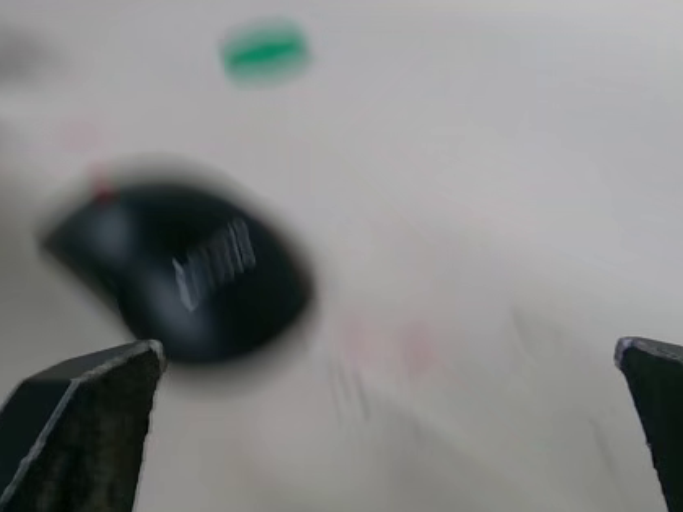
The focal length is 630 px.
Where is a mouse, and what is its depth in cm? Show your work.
Location: (200, 277)
Edges: (125, 325), (239, 207)
Size in pixels = sqrt((239 - 125)**2 + (325 - 207)**2) = 164 px
Physical size ~ 5.3 cm
Depth = focal length * physical size / size in pixels = 630 * 5.3 / 164 = 20.4 cm
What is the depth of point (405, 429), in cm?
16.6
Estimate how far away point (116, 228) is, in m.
0.209
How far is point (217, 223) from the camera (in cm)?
20.3
